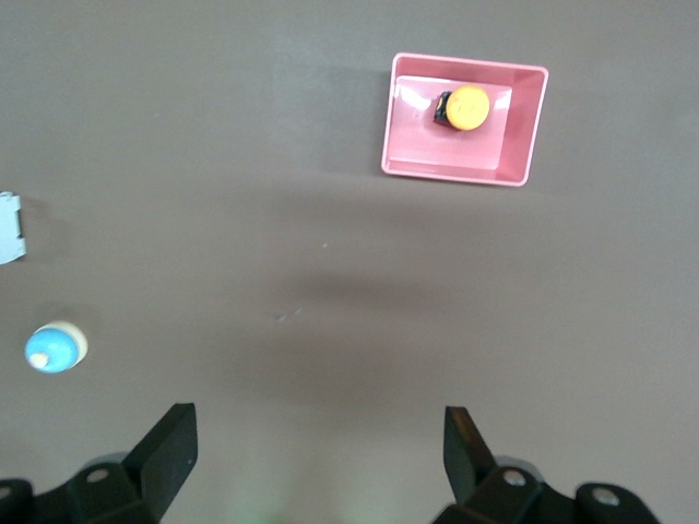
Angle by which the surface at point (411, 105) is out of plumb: 88 degrees
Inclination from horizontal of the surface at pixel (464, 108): 2 degrees
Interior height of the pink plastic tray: 0.065 m
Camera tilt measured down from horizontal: 73 degrees
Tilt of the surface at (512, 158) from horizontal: 84 degrees
